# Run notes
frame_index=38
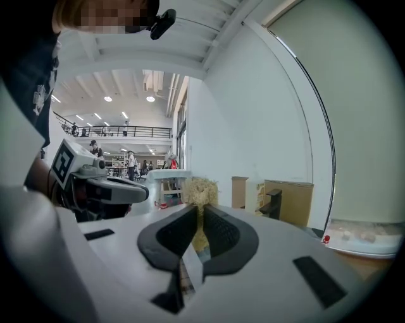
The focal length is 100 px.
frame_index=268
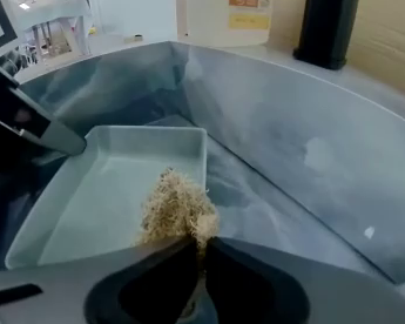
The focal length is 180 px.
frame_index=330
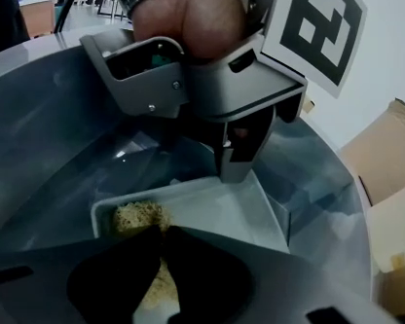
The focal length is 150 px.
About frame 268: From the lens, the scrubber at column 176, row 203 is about 12.2 cm away.
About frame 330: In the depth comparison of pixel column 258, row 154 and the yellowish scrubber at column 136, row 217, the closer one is the yellowish scrubber at column 136, row 217.
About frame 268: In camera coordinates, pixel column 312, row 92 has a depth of 11.5 cm.
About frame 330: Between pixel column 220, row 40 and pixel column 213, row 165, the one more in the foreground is pixel column 220, row 40.
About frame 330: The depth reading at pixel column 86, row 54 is 7.0 cm.
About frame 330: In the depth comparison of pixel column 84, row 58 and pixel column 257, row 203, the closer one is pixel column 84, row 58.
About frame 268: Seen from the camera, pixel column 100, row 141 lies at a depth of 23.0 cm.
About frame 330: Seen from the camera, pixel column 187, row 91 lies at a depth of 9.4 cm.
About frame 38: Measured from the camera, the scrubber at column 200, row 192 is 11.4 cm away.
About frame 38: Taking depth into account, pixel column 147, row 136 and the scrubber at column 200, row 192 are 669.7 cm apart.
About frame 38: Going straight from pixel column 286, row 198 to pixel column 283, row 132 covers 36.6 cm.
